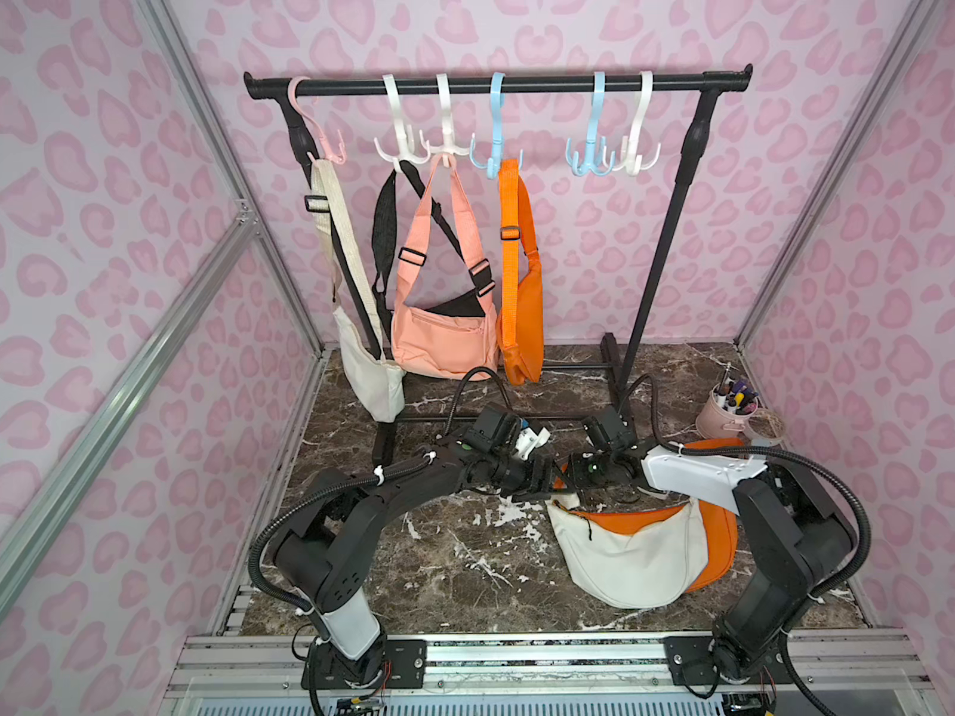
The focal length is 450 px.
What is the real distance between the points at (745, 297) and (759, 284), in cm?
4.3
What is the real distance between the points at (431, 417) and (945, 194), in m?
1.03
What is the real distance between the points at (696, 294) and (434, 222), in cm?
72.9
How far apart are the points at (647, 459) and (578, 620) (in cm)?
34.8
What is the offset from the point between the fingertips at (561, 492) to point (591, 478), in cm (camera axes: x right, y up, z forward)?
5.8, 2.5, 0.8
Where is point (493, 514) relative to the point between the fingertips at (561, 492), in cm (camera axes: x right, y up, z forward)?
-12.8, -6.7, 9.2
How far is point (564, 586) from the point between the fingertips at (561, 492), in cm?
17.6
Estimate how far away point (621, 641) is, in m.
0.78
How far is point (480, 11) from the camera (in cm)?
73.1
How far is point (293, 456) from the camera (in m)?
1.04
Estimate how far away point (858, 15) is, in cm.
72.4
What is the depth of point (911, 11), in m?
0.71
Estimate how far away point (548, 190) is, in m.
0.95
